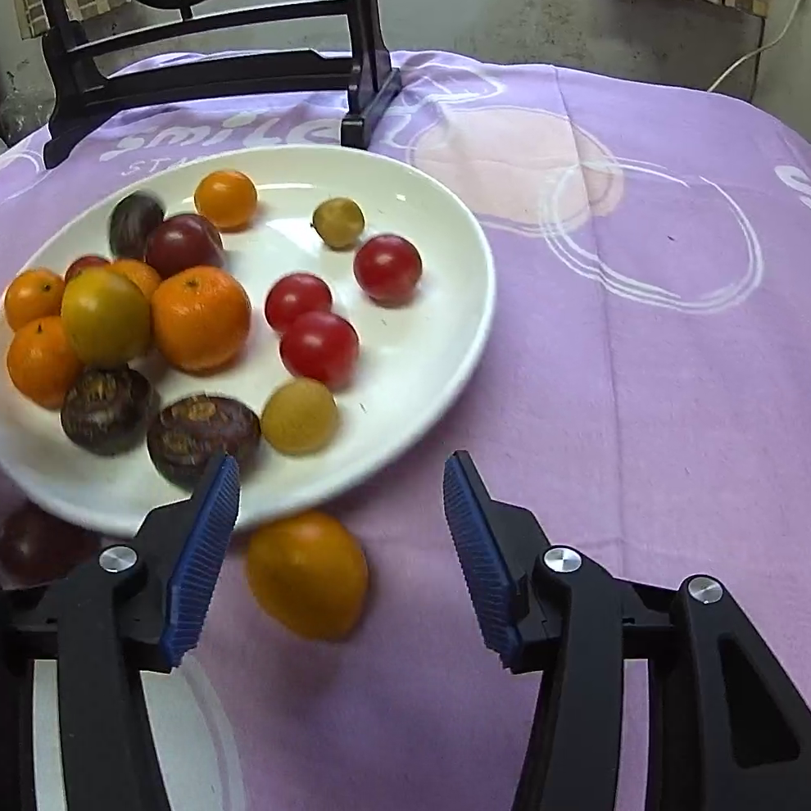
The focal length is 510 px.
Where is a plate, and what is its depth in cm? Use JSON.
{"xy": [423, 348], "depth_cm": 20.9}
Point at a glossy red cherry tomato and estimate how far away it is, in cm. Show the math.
Pixel: (319, 348)
Endpoints: (285, 333), (355, 360)
Size in the image = sqrt((355 - 285)^2 + (360 - 333)^2) = 75 px
Actual size: about 2.9 cm
Depth = focal length * actual size / size in the image = 510 * 2.9 / 75 = 19.7 cm
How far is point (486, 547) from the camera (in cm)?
8.4
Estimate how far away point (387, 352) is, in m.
0.21
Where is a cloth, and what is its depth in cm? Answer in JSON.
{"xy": [710, 378], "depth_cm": 18.3}
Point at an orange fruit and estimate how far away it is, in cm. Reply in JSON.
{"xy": [305, 570], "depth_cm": 13.0}
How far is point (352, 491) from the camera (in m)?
0.18
